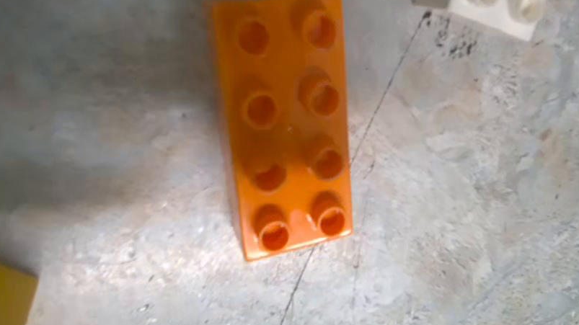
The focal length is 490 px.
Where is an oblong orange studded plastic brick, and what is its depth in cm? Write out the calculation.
Pixel: (276, 39)
Endpoints: (223, 131), (347, 122)
Span in the image = sqrt((347 - 223)**2 + (131 - 122)**2) = 124 px
Actual span ~ 3.2 cm
Distance from the camera = focal length * actual span / span in the image = 490 * 3.2 / 124 = 12.6 cm
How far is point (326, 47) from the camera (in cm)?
11.8
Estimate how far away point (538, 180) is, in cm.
19.1
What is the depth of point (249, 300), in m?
0.156
